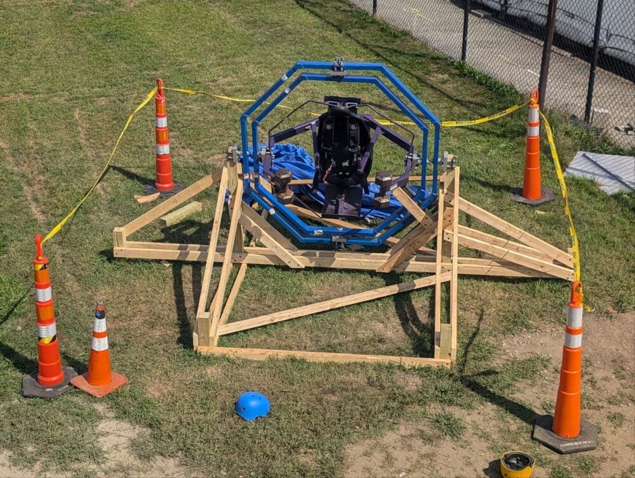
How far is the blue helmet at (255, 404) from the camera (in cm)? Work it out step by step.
Opposite edges: (235, 406), (270, 406)
Real size ≈ 28.2 cm
Apparent size = 270 - 235 = 35 px
Focal length ≈ 890 px
Depth = focal length × real size / apparent size = 890 × 28.2 / 35 = 717.1 cm
